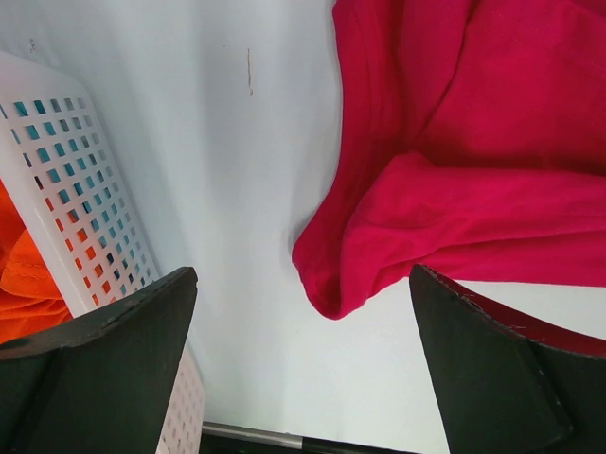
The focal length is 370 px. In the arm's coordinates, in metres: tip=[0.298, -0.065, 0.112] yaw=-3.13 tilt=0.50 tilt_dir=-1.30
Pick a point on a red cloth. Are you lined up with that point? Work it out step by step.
Red cloth: at (472, 169)
Where the gripper would land: (324, 198)
Gap right in the image ~ 0.079 m
Gap up in the image ~ 0.028 m
Image right, in the arm's axes = (cos(yaw), sin(yaw)) = (cos(-3.13), sin(-3.13)) = (-1.000, -0.012)
Image up, in the arm's axes = (-sin(yaw), cos(yaw)) = (0.012, -1.000)
Move = gap right * image right + gap up * image up = 0.079 * (-1.000, -0.012) + 0.028 * (0.012, -1.000) = (-0.079, -0.029) m
Target = tip + move = (0.298, -0.065) + (-0.079, -0.029) = (0.219, -0.094) m
Length of the move = sqrt((-0.079)**2 + (-0.029)**2) = 0.084 m
Lined up (within 0.02 m)? 0.084 >= 0.02, so no
